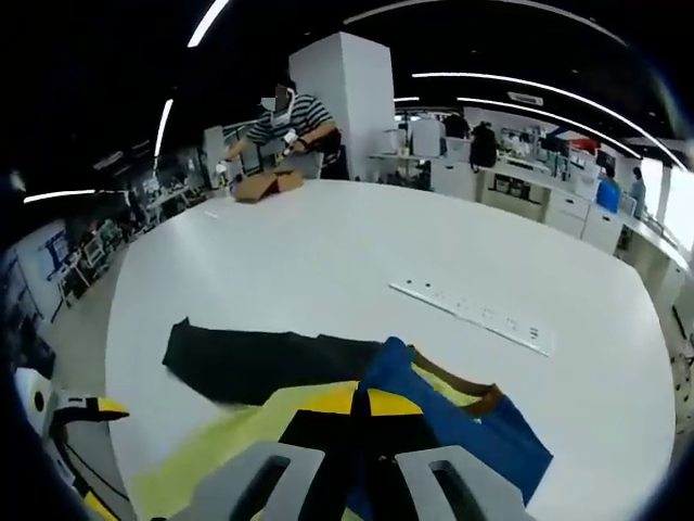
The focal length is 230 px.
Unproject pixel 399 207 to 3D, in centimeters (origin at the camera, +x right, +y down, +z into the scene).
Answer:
(14.2, -23.8, 71.5)

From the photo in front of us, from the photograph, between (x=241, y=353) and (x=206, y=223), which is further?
(x=206, y=223)

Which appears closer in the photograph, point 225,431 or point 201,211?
point 225,431

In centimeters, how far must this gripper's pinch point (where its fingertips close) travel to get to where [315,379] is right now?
15.3

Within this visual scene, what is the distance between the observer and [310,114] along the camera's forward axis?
109.3cm

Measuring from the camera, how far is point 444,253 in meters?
0.469

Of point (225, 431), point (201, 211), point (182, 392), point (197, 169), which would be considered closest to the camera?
point (225, 431)

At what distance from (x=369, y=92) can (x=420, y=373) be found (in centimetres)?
309.5

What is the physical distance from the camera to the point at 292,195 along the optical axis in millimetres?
966

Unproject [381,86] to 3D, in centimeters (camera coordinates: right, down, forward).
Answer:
(32.8, -256.4, 221.1)

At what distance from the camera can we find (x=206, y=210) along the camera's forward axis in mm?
1080

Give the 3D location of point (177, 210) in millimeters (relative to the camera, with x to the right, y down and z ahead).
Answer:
(-3817, -1516, 3641)

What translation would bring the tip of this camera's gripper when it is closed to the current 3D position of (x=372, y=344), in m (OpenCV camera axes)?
(0.010, 0.029, 0.168)

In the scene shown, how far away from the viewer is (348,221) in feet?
2.101

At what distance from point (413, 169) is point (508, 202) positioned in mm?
1862

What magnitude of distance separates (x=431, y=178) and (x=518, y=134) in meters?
3.874

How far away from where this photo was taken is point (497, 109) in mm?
3415

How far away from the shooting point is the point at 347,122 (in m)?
2.175

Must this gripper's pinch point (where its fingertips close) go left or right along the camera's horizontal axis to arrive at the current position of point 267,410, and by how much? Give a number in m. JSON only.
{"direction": "left", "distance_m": 0.107}

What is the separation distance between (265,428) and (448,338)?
0.838 ft

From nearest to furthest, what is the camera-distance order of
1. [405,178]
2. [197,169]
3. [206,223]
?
[206,223]
[405,178]
[197,169]

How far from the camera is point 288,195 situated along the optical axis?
98.5cm

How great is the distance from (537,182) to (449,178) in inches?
33.82

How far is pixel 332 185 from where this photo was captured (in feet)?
3.485

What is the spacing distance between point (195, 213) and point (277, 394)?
4.352 feet

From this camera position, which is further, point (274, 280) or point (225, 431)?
point (274, 280)

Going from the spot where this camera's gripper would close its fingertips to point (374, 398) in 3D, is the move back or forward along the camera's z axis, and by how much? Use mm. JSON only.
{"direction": "back", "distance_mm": 35}
